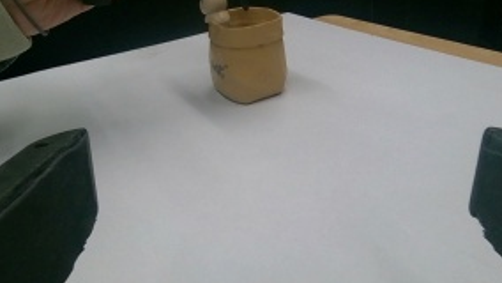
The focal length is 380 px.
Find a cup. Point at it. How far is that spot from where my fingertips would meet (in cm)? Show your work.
Where the fingertips would meet: at (276, 144), depth ≈ 11.2 cm
Cup: at (246, 52), depth ≈ 35.2 cm
Ahead = object depth - fingertip depth = 35.2 - 11.2 = 24.0 cm
Right of the fingertips ≈ -0.8 cm
Down from the fingertips ≈ -6.7 cm
Total distance = √(ahead² + right² + down²) = √(24.0² + (-0.8)² + (-6.7)²) = 24.9 cm
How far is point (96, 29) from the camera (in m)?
1.036
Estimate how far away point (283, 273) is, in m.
0.199
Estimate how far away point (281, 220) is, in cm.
23.3
